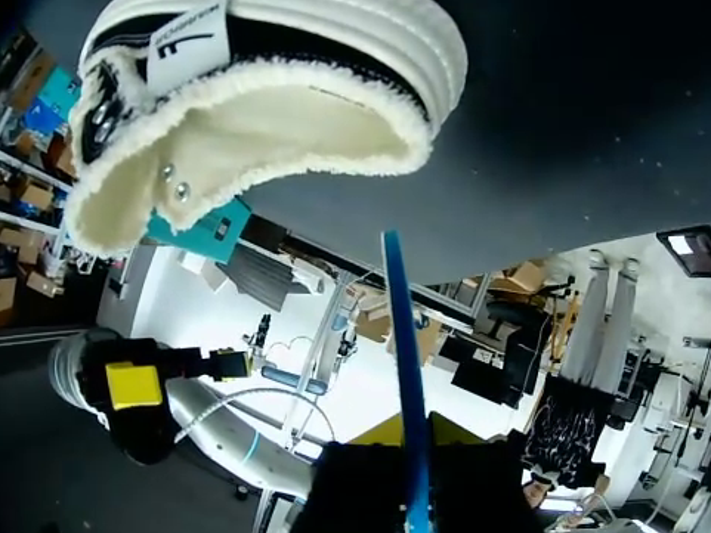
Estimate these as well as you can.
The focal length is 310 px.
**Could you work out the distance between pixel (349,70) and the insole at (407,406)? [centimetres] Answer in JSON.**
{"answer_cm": 10.0}

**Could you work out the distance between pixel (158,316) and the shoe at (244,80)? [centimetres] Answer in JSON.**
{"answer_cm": 438.9}

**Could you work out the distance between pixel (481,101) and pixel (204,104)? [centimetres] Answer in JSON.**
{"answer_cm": 11.3}

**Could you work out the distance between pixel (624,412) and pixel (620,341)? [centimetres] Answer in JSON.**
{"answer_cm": 221.6}

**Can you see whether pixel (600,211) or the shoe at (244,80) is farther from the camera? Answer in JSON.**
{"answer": "pixel (600,211)"}

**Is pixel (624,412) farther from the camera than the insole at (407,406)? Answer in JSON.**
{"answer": true}

